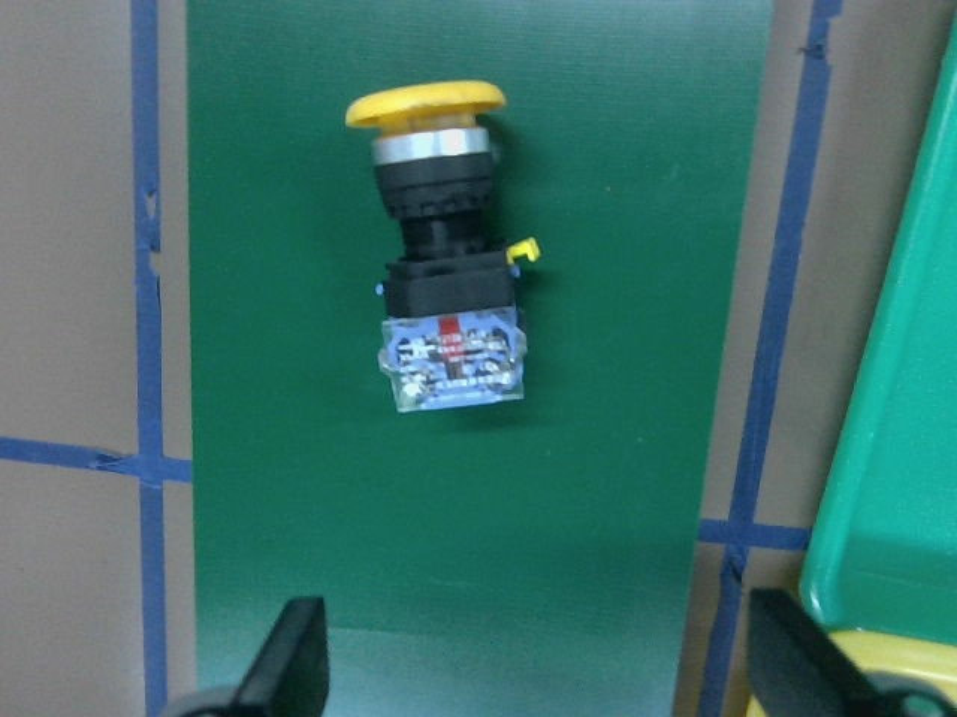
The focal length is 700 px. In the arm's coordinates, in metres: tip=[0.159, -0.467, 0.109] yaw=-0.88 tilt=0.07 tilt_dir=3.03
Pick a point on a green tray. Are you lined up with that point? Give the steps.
Green tray: at (882, 559)
Where the gripper would land: (530, 530)
Offset right in the image ~ 0.137 m
Offset up in the image ~ -0.040 m
Image right, in the arm's axes = (cos(yaw), sin(yaw)) = (cos(-0.88), sin(-0.88)) = (0.637, -0.771)
Image up, in the arm's axes = (-sin(yaw), cos(yaw)) = (0.771, 0.637)
Move = offset right * image right + offset up * image up = 0.137 * (0.637, -0.771) + (-0.040) * (0.771, 0.637) = (0.056, -0.131) m
Goal = tip + move = (0.159, -0.467) + (0.056, -0.131) = (0.215, -0.598) m
Distance to move = sqrt(0.056**2 + (-0.131)**2) = 0.142 m
Lined up (within 0.02 m)? 0.142 >= 0.02, so no
